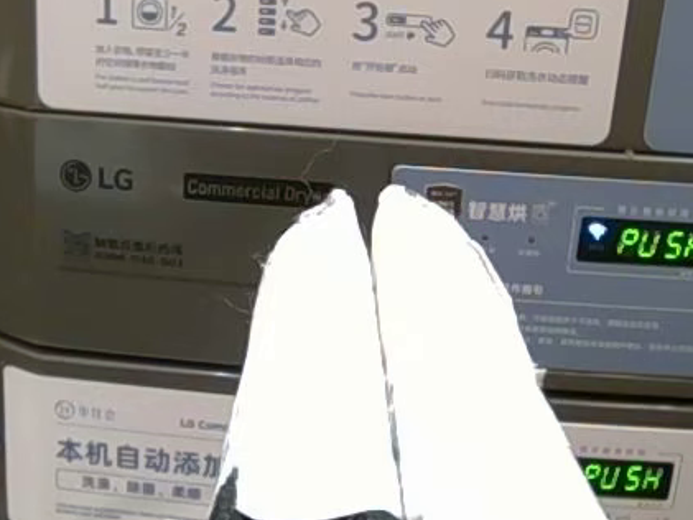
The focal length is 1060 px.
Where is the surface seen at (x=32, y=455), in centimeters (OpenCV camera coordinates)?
(-17.9, 11.0, 59.5)

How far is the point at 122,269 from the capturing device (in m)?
0.555

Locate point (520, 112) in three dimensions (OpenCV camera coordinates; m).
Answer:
(0.083, -0.071, 0.525)

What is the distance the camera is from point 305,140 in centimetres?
53.0

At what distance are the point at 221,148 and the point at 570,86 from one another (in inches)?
6.75

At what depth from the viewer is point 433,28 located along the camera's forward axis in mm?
513

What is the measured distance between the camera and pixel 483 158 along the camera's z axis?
1.743ft

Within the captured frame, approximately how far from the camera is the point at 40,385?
581mm

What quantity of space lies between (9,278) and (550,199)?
0.287 m

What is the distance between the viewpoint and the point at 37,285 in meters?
0.563

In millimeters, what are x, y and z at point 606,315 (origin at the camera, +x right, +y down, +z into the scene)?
(131, 28, 557)

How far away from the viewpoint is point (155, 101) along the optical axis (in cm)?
52.7

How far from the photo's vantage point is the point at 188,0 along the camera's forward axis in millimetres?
512

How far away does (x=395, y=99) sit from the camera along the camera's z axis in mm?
523
